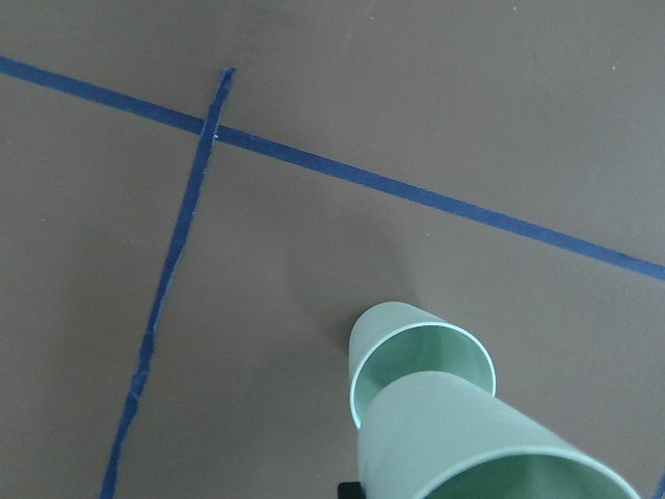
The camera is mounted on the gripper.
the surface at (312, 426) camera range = 30.5 cm
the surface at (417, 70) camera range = 27.6 cm
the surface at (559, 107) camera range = 28.9 cm
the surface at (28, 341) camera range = 27.5 cm
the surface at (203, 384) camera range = 29.2 cm
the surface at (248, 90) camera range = 26.7 cm
